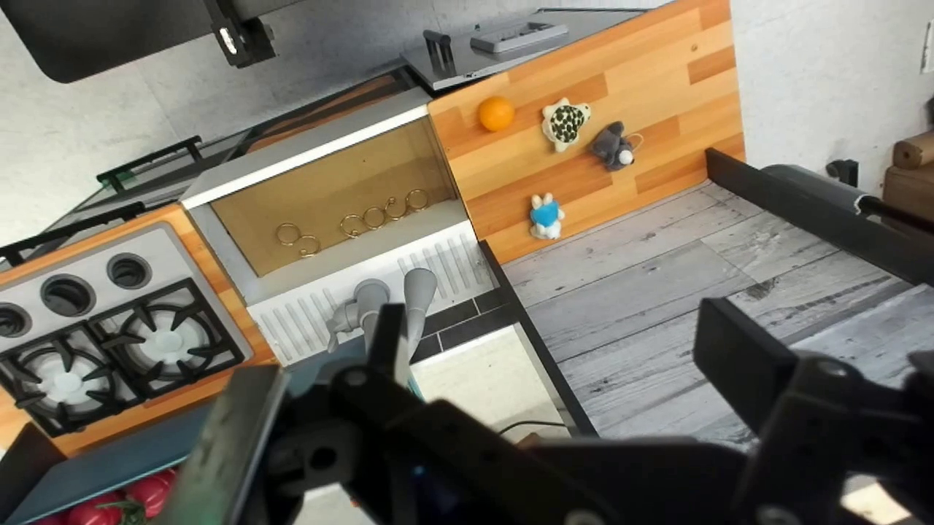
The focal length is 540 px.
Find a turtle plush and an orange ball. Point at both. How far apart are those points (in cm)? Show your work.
Turtle plush: at (565, 115), depth ~ 71.4 cm
Orange ball: at (494, 111), depth ~ 67.8 cm
Offset in the image plane ~ 9.7 cm
Depth offset = 71.4 - 67.8 = 3.6 cm
Straight-line distance = sqrt(offset in the image plane**2 + depth offset**2) = sqrt(9.7**2 + 3.6**2) = 10.3 cm
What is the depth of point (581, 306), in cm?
70.8
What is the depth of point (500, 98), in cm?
68.4
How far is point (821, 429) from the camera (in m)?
0.092
